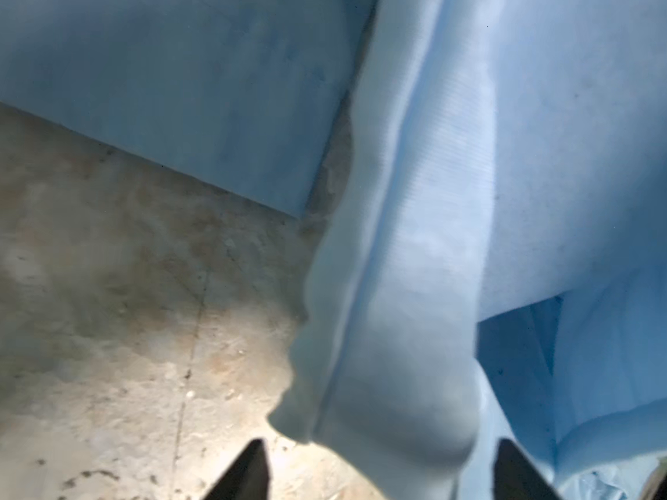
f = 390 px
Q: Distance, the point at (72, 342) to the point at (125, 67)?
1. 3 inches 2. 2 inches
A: 1.
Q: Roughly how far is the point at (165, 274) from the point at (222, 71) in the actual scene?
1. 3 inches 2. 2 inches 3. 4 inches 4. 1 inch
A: 1.
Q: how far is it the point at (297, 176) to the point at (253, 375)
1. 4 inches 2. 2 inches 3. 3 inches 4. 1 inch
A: 3.
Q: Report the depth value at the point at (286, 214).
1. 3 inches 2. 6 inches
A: 2.
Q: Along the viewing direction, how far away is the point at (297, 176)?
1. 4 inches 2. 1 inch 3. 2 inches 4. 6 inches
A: 4.
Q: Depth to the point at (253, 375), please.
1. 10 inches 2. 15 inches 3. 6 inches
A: 3.
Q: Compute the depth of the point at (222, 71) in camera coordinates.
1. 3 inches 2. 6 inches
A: 2.
